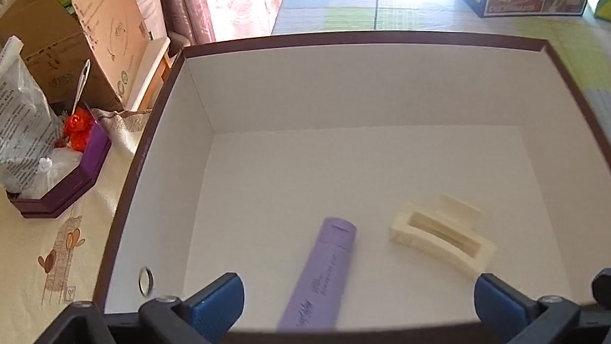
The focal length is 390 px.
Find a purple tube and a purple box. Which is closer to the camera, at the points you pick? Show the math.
Purple tube: pixel (313, 306), depth ~ 28.0 cm
Purple box: pixel (81, 179), depth ~ 68.6 cm
Depths: 28.0 < 68.6
Closer to the camera: purple tube
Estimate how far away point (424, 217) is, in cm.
31.6
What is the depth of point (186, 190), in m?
0.325
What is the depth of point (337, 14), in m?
0.545
